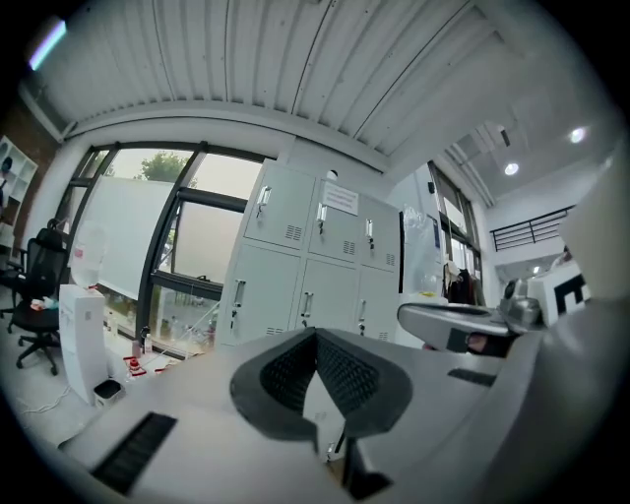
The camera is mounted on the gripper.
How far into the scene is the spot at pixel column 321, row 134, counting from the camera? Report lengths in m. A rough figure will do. 1.34 m.
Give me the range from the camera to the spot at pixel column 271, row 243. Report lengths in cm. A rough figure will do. 64 cm.
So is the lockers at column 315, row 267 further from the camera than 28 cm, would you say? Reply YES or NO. YES.
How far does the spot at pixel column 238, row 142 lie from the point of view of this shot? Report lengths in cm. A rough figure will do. 136 cm.
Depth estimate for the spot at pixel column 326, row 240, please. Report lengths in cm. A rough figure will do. 72 cm.
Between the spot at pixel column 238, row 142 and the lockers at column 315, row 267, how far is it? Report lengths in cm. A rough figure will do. 174 cm.
